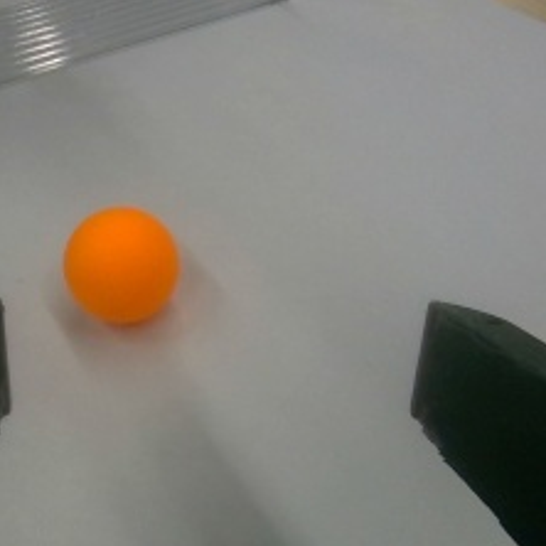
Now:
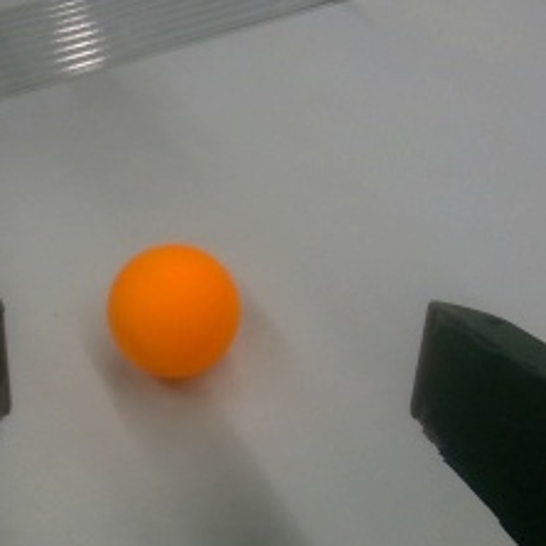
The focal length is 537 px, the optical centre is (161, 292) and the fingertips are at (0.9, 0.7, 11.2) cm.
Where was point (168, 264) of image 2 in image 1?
[116, 223]
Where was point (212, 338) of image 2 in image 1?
[156, 286]
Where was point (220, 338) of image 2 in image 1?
[163, 286]
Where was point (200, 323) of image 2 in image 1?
[145, 272]
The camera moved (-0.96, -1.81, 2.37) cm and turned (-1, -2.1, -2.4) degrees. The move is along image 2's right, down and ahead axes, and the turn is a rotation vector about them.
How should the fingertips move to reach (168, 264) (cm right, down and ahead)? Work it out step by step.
In image 1: (116, 223)
Lens distortion: small
Corrected for the turn = (116, 223) rotated by (1, 2.1, 2.4) degrees = (139, 212)
Disparity in y = 212 - 264 = -52 px
Pixels from centre = 212 - 292 = -80 px
Depth = (focal length * move down - pixels from centre * move ahead) / disparity = (537 * (-1.81) - (-80) * 2.37) / (-52) = (-971.97 - (-189.6)) / (-52) = -782.37 / (-52) = 15.0 cm
Right of the camera = (x - centre x) * depth / focal length = (168 - 161) * 15.0 / 537 = 0.2 cm
Down from the camera = (y - centre y) * depth / focal length = (264 - 292) * 15.0 / 537 = -0.8 cm
Offset = (right, down, depth) - fingertips = (0.2, -0.8, 15.0) - (0.9, 0.7, 11.2) = (-0.7, -1.5, 3.8) cm
Would closing now pinch that exact spot? no
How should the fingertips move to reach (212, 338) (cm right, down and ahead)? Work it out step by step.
In image 1: (156, 286)
Lens distortion: small
Corrected for the turn = (156, 286) rotated by (1, 2.1, 2.4) degrees = (176, 277)
Disparity in y = 277 - 338 = -61 px
Pixels from centre = 277 - 292 = -15 px
Depth = (focal length * move down - pixels from centre * move ahead) / disparity = (537 * (-1.81) - (-15) * 2.37) / (-61) = (-971.97 - (-35.55)) / (-61) = -936.42 / (-61) = 15.4 cm
Right of the camera = (x - centre x) * depth / focal length = (212 - 161) * 15.4 / 537 = 1.5 cm
Down from the camera = (y - centre y) * depth / focal length = (338 - 292) * 15.4 / 537 = 1.3 cm
Offset = (right, down, depth) - fingertips = (1.5, 1.3, 15.4) - (0.9, 0.7, 11.2) = (0.6, 0.6, 4.2) cm
Would closing now pinch that exact spot? no
